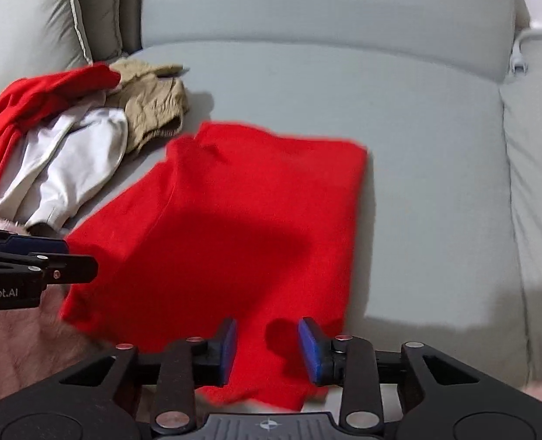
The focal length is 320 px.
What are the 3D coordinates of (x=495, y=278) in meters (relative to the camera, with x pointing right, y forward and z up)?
(0.205, 0.238, -0.048)

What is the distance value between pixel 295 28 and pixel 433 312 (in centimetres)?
60.3

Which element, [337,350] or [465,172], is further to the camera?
[465,172]

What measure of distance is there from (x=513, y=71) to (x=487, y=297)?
0.482 metres

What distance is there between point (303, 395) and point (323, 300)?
6.3 centimetres

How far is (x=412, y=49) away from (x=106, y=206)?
58.9 centimetres

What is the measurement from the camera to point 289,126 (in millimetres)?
399

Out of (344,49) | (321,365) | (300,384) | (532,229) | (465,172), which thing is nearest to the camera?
(321,365)

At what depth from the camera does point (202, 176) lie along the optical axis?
0.279 m

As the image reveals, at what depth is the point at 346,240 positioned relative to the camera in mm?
237

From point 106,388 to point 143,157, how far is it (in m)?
0.353

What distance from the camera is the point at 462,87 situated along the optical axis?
45.1cm

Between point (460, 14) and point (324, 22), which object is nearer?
point (460, 14)

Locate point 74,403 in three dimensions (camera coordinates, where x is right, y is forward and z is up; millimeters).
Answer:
(-42, 51, -38)

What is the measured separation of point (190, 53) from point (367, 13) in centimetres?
37.9

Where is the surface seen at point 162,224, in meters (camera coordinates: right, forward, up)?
(-0.084, 0.241, -0.002)

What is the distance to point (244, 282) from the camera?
0.221m

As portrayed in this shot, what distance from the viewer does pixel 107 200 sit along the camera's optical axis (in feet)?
1.045

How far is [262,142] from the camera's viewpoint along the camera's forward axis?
1.096 feet

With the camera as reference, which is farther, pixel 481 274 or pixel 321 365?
pixel 481 274

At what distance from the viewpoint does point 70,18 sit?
1.872 ft

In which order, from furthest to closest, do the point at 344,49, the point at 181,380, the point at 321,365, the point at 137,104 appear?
the point at 344,49
the point at 137,104
the point at 321,365
the point at 181,380

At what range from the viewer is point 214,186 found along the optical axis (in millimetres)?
273
